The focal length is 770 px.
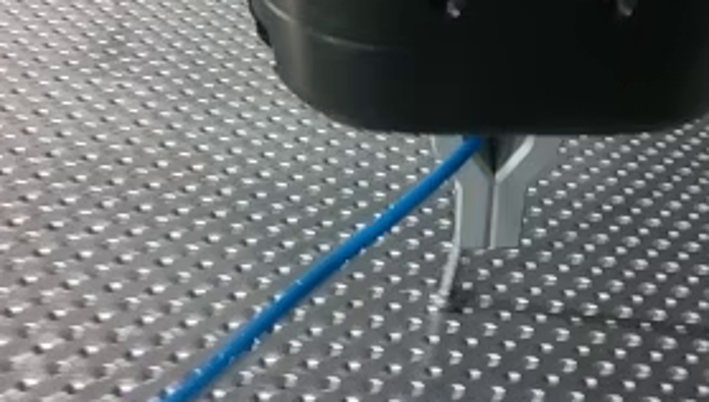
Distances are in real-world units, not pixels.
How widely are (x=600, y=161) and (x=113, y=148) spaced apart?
321 mm

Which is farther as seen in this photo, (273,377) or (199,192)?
(199,192)

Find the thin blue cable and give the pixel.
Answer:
[273, 314]

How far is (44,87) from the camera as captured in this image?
525mm

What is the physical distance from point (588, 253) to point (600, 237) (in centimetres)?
2.1

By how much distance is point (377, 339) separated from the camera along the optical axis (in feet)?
1.275

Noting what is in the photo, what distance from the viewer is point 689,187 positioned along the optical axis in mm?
518

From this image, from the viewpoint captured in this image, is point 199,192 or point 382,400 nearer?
point 382,400

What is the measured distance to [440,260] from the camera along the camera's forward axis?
43.7cm

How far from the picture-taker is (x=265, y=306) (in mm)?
397

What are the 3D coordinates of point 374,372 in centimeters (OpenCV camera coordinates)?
(1.0, 8.2, 37.3)

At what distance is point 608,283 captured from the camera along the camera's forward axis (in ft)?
1.435

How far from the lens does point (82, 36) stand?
0.578 m

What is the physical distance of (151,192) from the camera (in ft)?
1.500

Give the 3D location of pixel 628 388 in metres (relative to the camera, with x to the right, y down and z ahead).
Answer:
(0.139, 0.095, 0.383)

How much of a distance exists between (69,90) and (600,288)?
361mm

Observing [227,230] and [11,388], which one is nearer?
[11,388]

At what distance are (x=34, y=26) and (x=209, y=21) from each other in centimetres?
12.2
